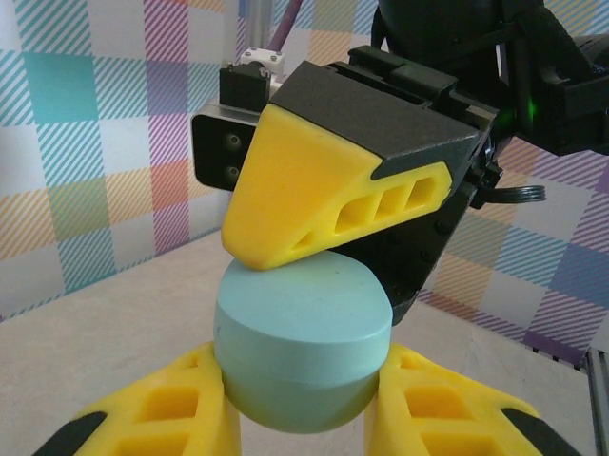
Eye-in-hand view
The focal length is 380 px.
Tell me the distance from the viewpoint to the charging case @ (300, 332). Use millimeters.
68
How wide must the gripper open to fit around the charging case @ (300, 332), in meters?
0.036
